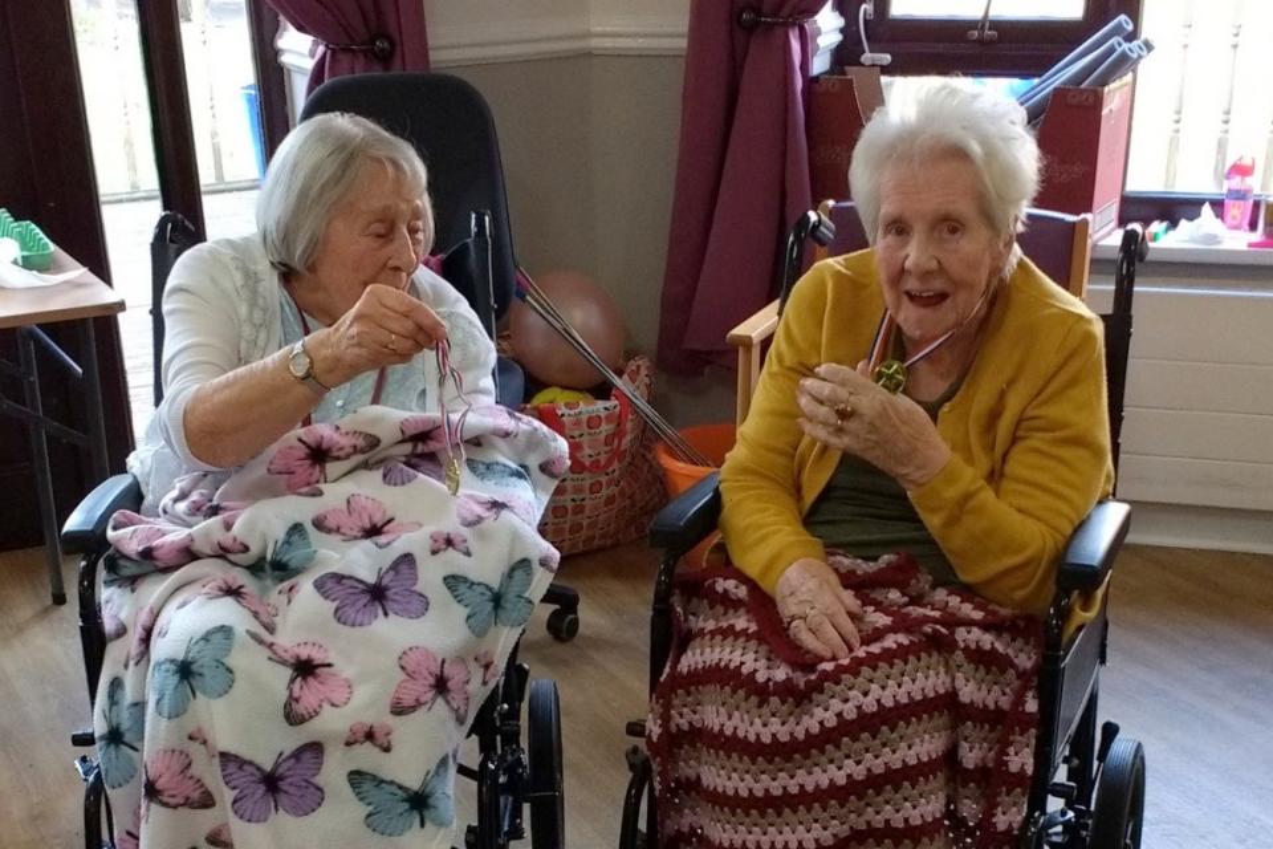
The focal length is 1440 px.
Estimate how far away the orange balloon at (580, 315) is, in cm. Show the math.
Opposite edges: (565, 270), (566, 389)
True span ≈ 25.8 cm
Apparent span = sqrt((566 - 565)^2 + (389 - 270)^2) = 119 px
Depth = focal length * true span / apparent span = 1440 * 25.8 / 119 = 312.2 cm
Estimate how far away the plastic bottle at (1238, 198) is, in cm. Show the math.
Opposite edges: (1241, 156), (1236, 230)
True span ≈ 16.6 cm
Apparent span = sqrt((1241 - 1236)^2 + (230 - 156)^2) = 74 px
Depth = focal length * true span / apparent span = 1440 * 16.6 / 74 = 323.0 cm
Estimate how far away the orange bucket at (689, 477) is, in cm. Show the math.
Opposite edges: (695, 425), (695, 568)
True span ≈ 30.7 cm
Apparent span = 568 - 425 = 143 px
Depth = focal length * true span / apparent span = 1440 * 30.7 / 143 = 309.1 cm
